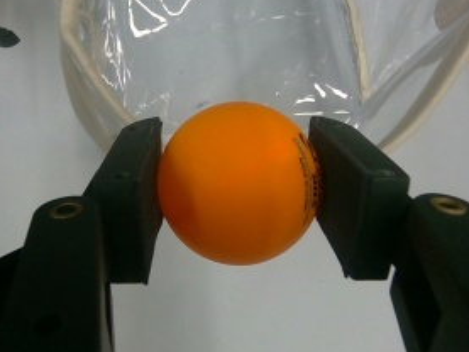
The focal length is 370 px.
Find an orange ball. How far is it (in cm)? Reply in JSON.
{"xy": [237, 173], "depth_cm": 8.6}
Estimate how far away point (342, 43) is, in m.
0.336
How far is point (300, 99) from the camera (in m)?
0.333
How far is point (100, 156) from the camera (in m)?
0.334
